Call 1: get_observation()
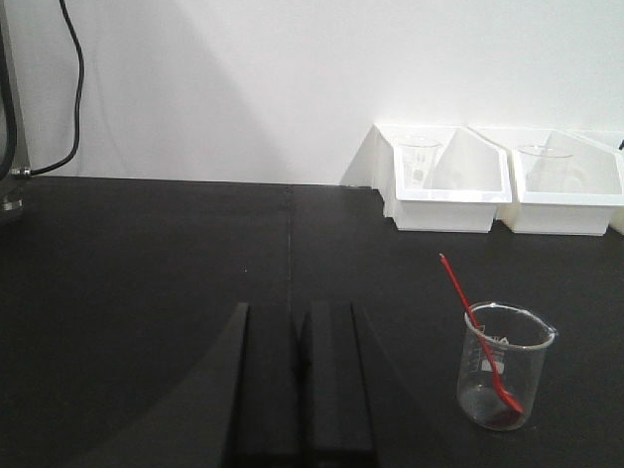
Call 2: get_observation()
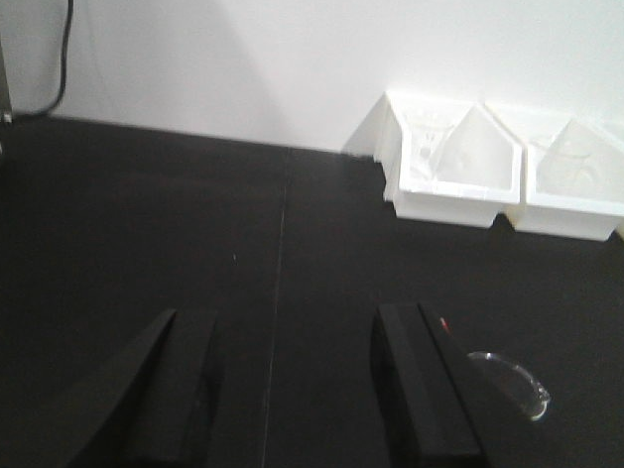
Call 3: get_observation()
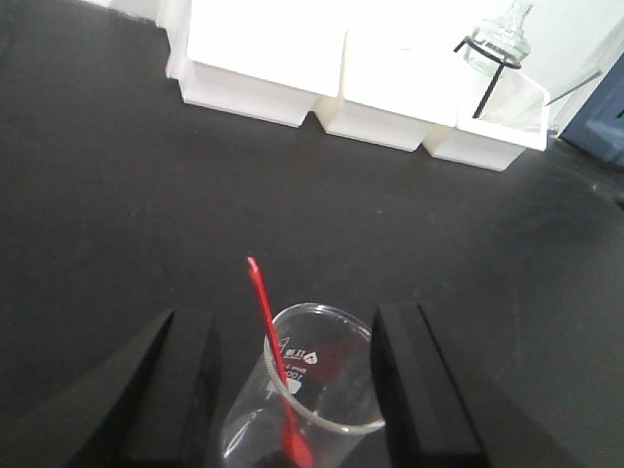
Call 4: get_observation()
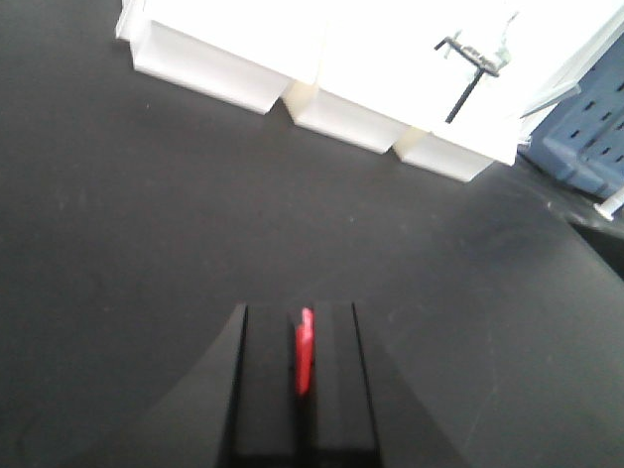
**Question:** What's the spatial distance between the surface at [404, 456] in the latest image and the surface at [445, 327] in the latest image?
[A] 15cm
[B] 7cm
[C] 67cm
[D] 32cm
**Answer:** [D]

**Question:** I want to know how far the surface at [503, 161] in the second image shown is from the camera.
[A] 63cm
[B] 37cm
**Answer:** [A]

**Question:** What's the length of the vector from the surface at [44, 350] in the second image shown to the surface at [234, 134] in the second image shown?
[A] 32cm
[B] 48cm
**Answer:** [B]

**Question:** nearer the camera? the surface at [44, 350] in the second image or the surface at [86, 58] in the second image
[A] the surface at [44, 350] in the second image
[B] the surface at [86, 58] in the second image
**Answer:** [A]

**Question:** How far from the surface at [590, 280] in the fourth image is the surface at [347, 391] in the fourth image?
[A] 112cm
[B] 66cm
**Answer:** [B]

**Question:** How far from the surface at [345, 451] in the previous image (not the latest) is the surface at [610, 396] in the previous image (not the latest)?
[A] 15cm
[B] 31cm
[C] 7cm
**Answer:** [B]

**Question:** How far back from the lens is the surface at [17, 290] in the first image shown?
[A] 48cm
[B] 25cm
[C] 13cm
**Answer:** [A]

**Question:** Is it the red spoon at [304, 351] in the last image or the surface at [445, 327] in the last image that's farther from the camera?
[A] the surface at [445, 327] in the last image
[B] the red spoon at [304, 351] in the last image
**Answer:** [A]

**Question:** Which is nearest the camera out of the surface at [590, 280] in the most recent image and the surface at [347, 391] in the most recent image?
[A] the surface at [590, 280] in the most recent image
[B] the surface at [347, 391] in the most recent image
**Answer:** [B]

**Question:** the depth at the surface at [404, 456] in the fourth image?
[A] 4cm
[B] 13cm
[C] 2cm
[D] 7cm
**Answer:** [D]

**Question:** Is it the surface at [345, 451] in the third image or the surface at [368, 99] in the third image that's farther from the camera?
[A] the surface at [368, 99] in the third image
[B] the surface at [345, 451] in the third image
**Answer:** [A]

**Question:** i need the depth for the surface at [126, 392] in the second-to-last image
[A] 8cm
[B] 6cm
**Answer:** [A]

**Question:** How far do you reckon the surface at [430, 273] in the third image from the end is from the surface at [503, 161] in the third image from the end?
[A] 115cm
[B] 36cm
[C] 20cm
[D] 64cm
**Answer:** [C]

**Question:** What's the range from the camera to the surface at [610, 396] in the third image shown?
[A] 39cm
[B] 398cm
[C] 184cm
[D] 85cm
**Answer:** [A]

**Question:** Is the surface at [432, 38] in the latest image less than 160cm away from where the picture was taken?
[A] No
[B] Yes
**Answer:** [B]

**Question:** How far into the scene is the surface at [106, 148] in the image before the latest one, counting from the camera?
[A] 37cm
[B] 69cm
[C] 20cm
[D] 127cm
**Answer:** [A]

